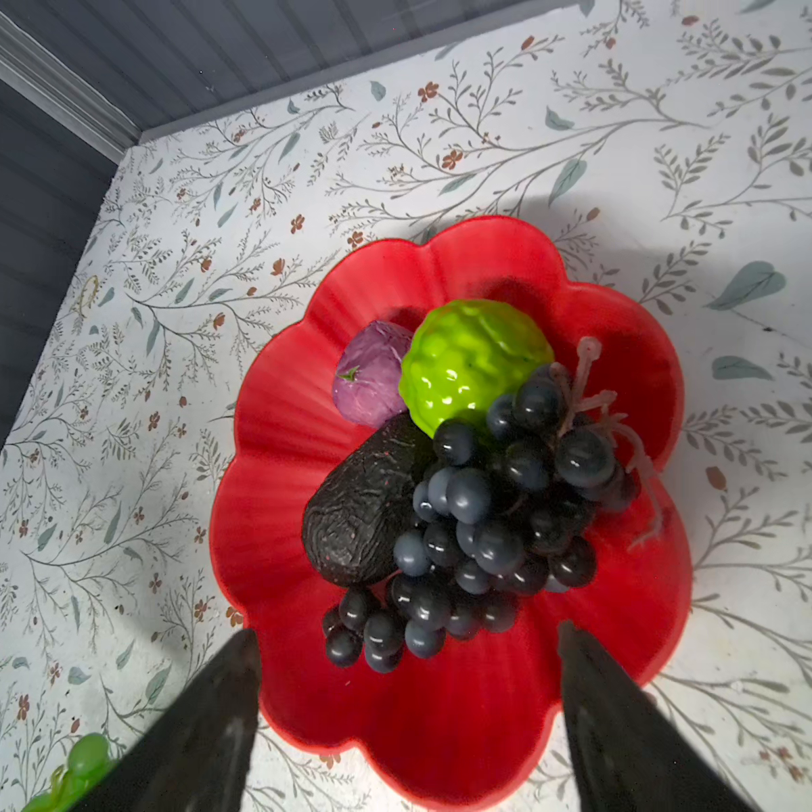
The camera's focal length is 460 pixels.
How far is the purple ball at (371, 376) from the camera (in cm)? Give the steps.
Actual size ≈ 5.4 cm
Opposite edges: (367, 425), (376, 321)
Size in the image = √((376 - 367)² + (425 - 321)²) = 104 px
Distance from the camera = focal length × actual size / size in the image = 460 × 5.4 / 104 = 23.9 cm
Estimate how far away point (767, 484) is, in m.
0.191
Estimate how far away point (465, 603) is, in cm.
19.8
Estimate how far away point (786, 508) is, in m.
0.186
